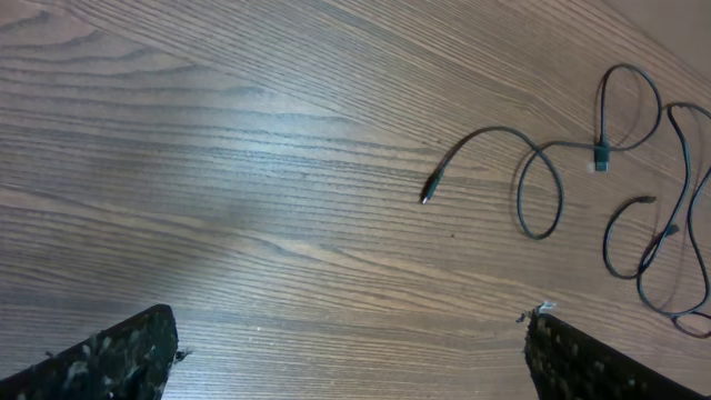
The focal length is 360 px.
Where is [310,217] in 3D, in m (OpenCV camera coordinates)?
(-0.042, 0.015, 0.331)

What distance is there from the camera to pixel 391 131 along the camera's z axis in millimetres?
357

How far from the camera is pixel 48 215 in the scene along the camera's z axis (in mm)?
253

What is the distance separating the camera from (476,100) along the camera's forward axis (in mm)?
395

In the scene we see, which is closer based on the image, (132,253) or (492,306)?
(132,253)

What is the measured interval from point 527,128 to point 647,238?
0.309 m

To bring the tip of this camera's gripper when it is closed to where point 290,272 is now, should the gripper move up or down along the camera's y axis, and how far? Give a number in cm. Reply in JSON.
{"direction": "down", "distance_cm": 3.2}

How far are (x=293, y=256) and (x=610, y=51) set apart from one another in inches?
19.36

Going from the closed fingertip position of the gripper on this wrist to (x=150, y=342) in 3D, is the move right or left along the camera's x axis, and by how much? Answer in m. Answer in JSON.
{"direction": "left", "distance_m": 0.047}

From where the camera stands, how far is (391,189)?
1.190 ft

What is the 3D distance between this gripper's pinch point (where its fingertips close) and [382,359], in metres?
0.314

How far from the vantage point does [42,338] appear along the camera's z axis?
0.848ft

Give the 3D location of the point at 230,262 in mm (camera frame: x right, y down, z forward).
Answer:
(-107, 53, 306)

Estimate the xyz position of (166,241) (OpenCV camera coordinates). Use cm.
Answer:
(-15.1, 3.3, 28.5)

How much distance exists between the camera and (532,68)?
16.69 inches

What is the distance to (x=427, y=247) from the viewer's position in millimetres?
387

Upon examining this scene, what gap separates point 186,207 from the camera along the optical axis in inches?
11.37

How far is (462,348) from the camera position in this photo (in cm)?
42.1

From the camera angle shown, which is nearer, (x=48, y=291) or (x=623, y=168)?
(x=48, y=291)

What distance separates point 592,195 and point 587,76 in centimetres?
15.8

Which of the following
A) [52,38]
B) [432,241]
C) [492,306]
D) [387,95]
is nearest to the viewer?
[52,38]

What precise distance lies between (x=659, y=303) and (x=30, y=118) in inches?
32.45

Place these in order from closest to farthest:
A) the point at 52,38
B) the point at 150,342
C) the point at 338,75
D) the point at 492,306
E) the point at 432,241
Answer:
the point at 150,342
the point at 52,38
the point at 338,75
the point at 432,241
the point at 492,306

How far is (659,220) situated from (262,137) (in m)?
0.615

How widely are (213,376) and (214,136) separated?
8.08 inches

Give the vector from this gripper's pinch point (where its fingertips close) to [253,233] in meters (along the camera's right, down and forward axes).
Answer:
(-0.088, -0.005, 0.217)

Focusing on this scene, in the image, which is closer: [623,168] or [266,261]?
[266,261]
